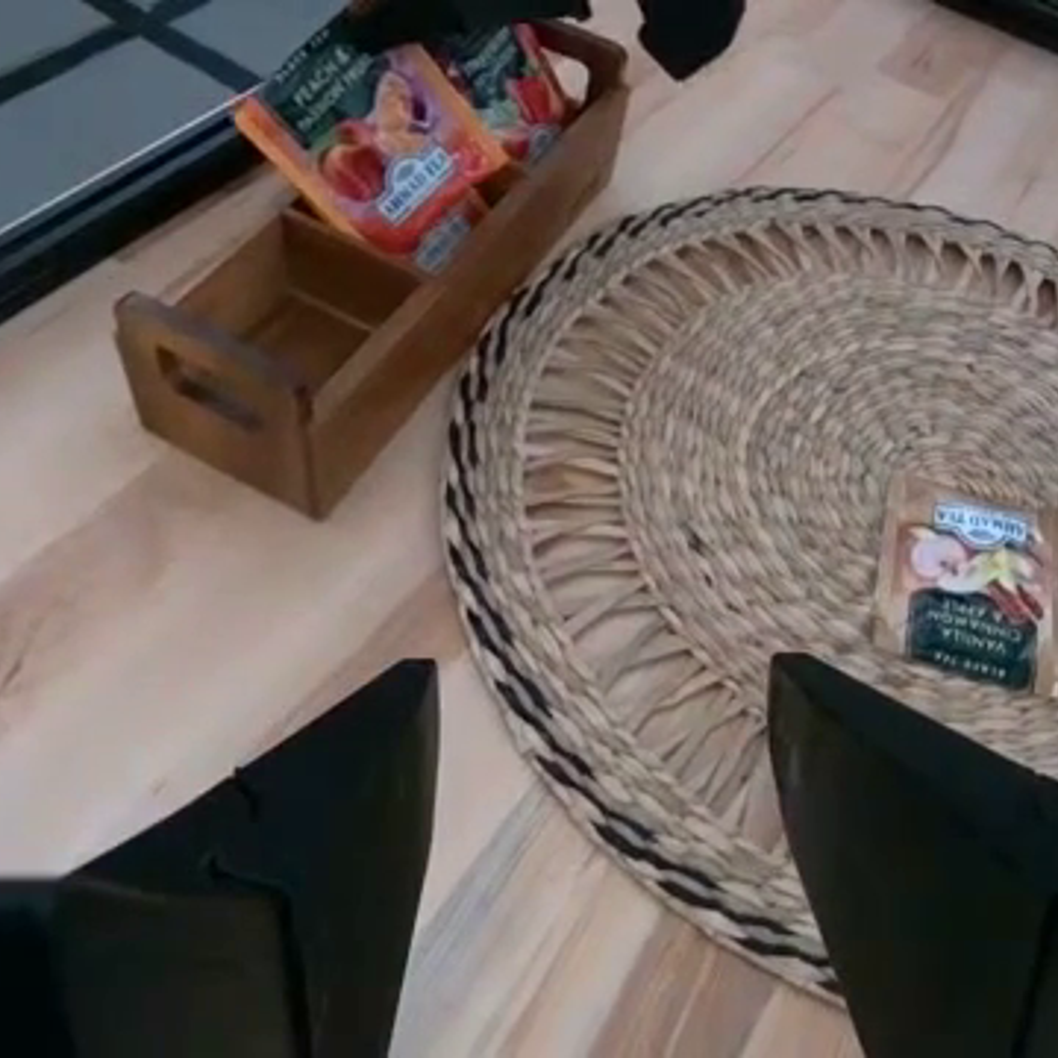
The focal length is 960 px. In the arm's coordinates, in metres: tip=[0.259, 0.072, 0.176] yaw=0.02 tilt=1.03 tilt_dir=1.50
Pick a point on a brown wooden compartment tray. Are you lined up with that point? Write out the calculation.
Brown wooden compartment tray: at (239, 348)
Spot straight below the gripper: (461, 1033)
Offset right in the image ≈ -0.081 m
Offset up in the image ≈ 0.171 m
Image right, in the arm's axes = (cos(yaw), sin(yaw)) = (cos(0.02), sin(0.02)) = (1.000, 0.020)
Image up, in the arm's axes = (-sin(yaw), cos(yaw)) = (-0.020, 1.000)
Move = offset right × image right + offset up × image up = -0.081 × (1.000, 0.020) + 0.171 × (-0.020, 1.000) = (-0.084, 0.169) m
Target = tip + move = (0.259, 0.072) + (-0.084, 0.169) = (0.175, 0.241) m
Length of the move = √((-0.084)² + 0.169²) = 0.189 m
Lined up (within 0.02 m)? 0.189 ≥ 0.02, so no
